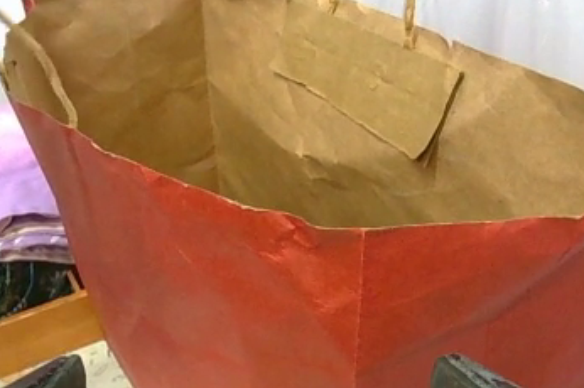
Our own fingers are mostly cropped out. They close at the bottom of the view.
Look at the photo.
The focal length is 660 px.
Query: Is the gripper more to the left than the brown paper at pixel (x=166, y=53) is?
Result: No.
Query: How far is the brown paper at pixel (x=166, y=53) from where the picture was taken? Tell me briefly.
Result: About 0.417 m from the camera.
